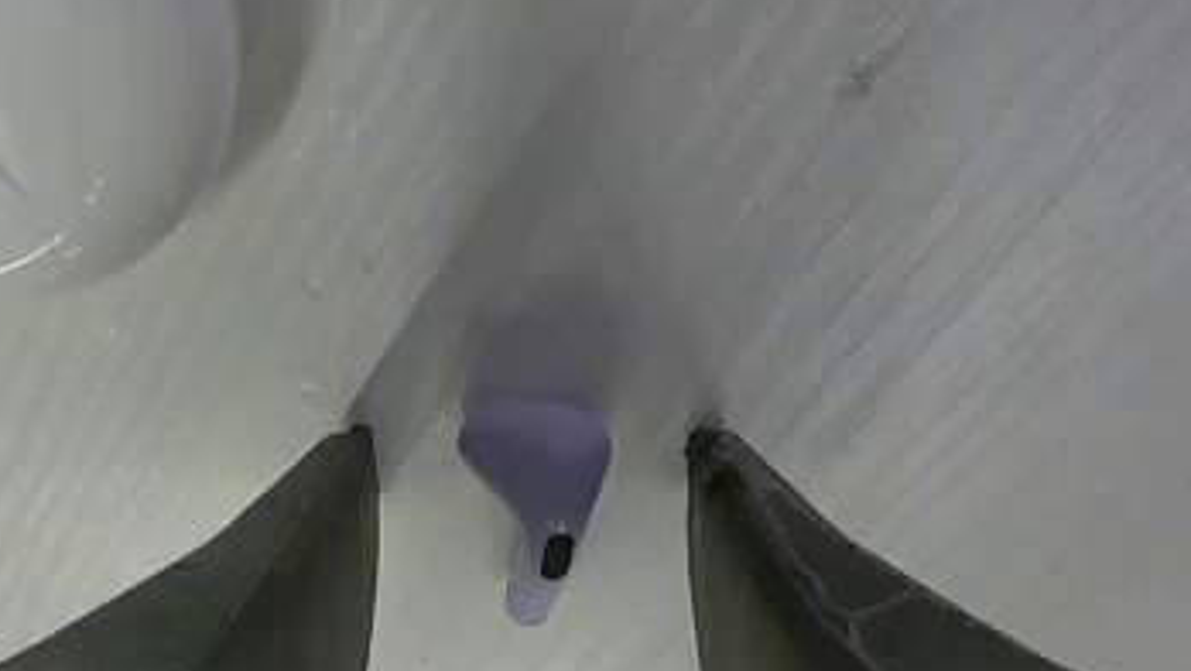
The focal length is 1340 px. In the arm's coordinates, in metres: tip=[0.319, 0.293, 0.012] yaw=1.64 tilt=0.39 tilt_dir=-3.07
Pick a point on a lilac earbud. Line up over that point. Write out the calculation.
Lilac earbud: at (535, 453)
Where the gripper would land: (531, 456)
Gap right in the picture: about 0.000 m
Gap up in the picture: about 0.005 m
Picture right, in the arm's axes = (cos(yaw), sin(yaw)) = (cos(1.64), sin(1.64)) = (-0.069, 0.998)
Picture up, in the arm's axes = (-sin(yaw), cos(yaw)) = (-0.998, -0.069)
Move = gap right * picture right + gap up * picture up = 0.000 * (-0.069, 0.998) + 0.005 * (-0.998, -0.069) = (-0.005, 0.000) m
Target = tip + move = (0.319, 0.293) + (-0.005, 0.000) = (0.314, 0.293) m
Distance to move = sqrt((-0.005)^2 + 0.000^2) = 0.005 m
Already lined up (within 0.02 m)? 0.005 < 0.02, so yes
